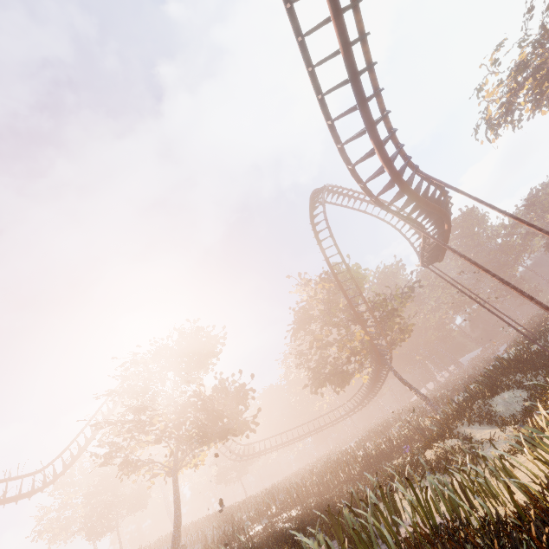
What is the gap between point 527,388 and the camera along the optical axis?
1496 cm

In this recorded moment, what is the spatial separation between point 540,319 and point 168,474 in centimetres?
4809

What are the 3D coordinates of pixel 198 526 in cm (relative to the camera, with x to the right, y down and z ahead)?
(-885, 2942, 3237)

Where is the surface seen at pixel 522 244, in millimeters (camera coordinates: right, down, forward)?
(54333, -6485, 60525)

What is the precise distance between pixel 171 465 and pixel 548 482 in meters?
24.8

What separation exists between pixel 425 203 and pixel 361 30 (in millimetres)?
7426

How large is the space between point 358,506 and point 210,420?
1150 centimetres

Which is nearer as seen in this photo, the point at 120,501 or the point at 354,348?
the point at 354,348

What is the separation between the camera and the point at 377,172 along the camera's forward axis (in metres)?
11.6

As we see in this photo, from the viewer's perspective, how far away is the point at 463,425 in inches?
576

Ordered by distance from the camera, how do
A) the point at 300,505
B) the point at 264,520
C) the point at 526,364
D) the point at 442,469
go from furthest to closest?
1. the point at 264,520
2. the point at 300,505
3. the point at 526,364
4. the point at 442,469

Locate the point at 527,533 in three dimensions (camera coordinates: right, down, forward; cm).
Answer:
(347, 355, 378)

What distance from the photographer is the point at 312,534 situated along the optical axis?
9.63m

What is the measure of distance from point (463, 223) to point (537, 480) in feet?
243

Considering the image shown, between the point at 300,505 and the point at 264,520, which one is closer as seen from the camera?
the point at 300,505

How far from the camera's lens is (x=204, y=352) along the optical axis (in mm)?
25169

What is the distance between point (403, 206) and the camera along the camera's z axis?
1330cm

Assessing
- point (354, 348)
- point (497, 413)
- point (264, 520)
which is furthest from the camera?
point (354, 348)

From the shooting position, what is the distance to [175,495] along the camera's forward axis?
18.1 m

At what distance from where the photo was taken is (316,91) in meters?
10.3

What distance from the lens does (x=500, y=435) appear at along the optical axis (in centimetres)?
1185

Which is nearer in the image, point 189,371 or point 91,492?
point 189,371

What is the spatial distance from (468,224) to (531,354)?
60.7 meters
